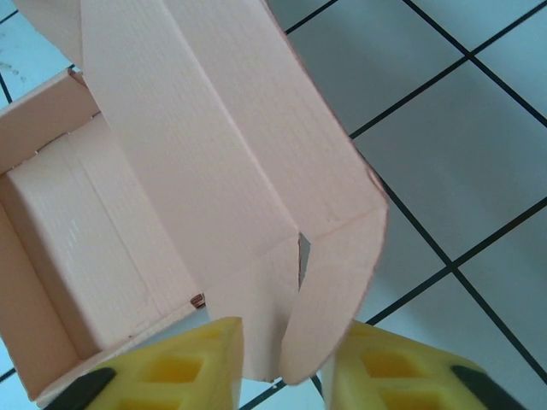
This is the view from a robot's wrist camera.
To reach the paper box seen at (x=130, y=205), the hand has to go left.
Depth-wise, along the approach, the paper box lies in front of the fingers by 14 centimetres.
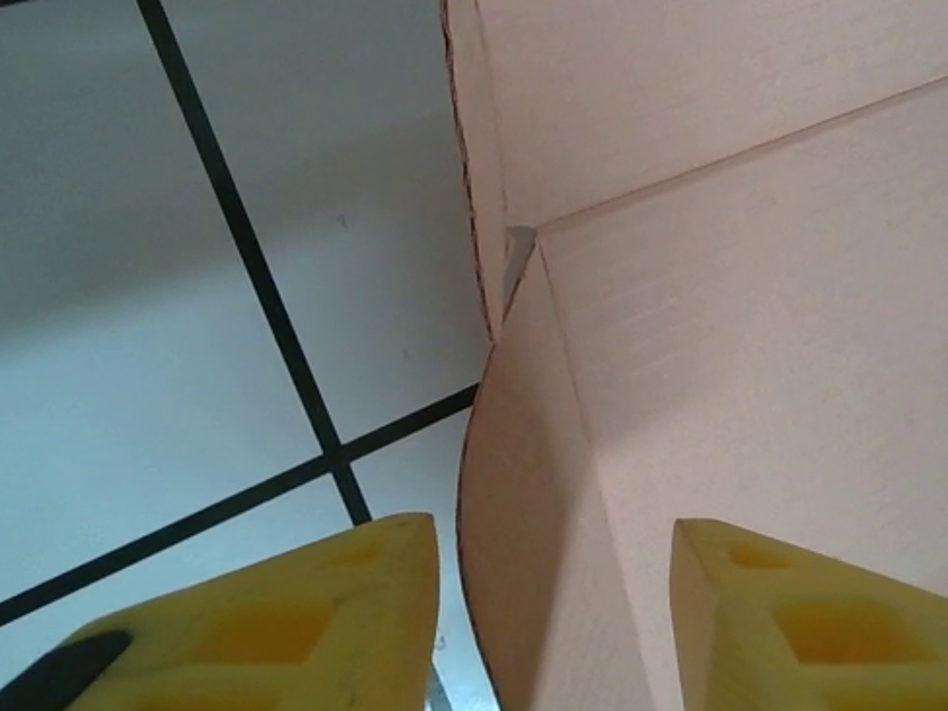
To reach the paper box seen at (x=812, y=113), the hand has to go right.
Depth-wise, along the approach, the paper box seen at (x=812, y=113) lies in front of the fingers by 5 centimetres.
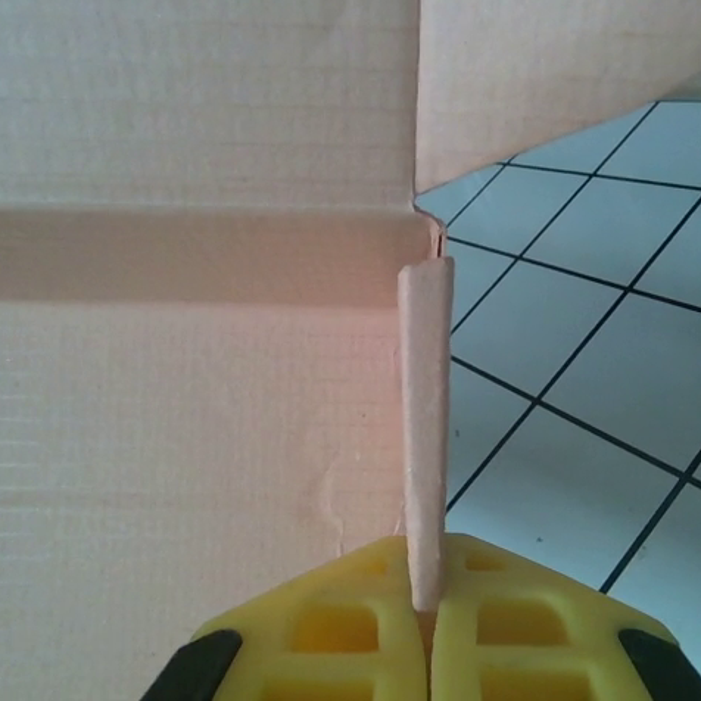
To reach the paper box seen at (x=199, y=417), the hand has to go left.
